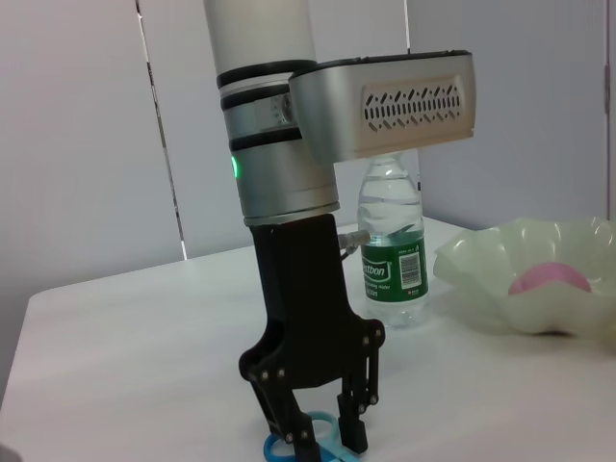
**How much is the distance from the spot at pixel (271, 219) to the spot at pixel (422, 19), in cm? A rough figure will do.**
67 cm

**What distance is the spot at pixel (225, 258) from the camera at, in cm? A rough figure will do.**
86 cm

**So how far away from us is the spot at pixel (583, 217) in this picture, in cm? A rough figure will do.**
65 cm

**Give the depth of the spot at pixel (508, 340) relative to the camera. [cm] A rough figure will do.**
50 cm

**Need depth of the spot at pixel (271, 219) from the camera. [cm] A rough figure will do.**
31 cm

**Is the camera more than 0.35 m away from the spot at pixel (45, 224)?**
yep

